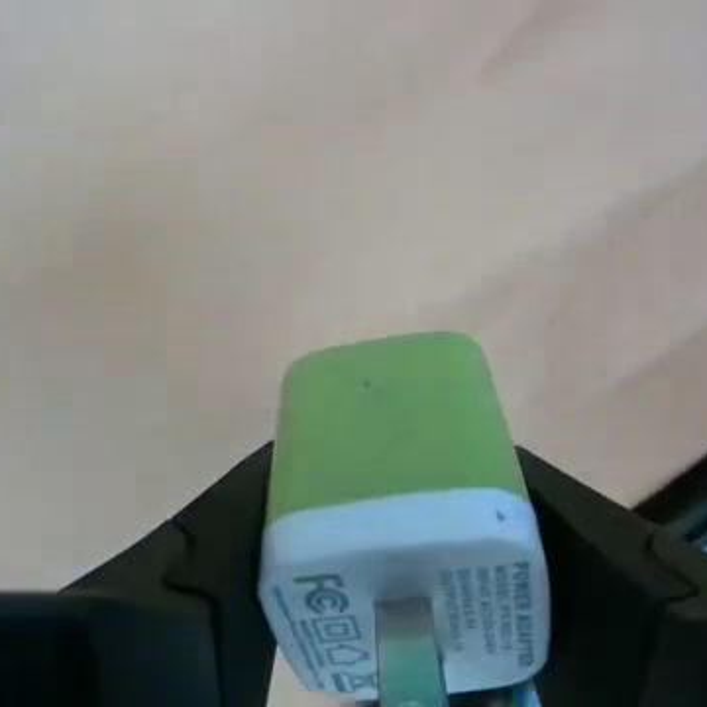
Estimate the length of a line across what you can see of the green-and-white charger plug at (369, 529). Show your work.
Real size ≈ 3.0 cm
Edges: (261, 551), (527, 498)
Size in pixels = √((527 - 261)² + (551 - 498)²) = 271 px
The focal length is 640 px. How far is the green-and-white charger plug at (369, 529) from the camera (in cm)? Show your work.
Distance = focal length · real size / size in pixels = 640 · 3.0 / 271 = 7.1 cm
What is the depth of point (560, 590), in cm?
7.5
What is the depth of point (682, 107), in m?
0.165
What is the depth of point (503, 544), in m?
0.065
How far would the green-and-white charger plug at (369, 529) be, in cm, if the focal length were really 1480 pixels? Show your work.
Distance = focal length · real size / size in pixels = 1480 · 3.0 / 271 = 16.4 cm
